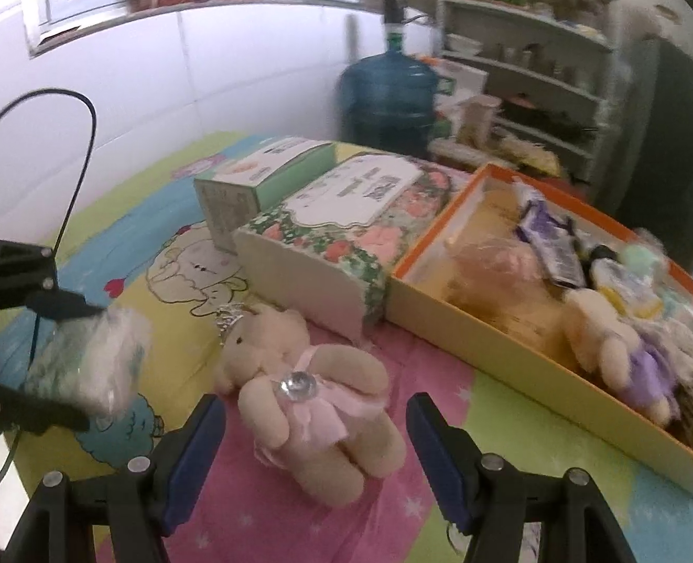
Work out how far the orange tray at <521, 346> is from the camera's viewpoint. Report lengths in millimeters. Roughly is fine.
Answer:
134 millimeters
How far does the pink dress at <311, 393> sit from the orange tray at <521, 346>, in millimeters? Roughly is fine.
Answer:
99 millimeters
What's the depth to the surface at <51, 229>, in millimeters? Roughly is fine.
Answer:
307 millimeters
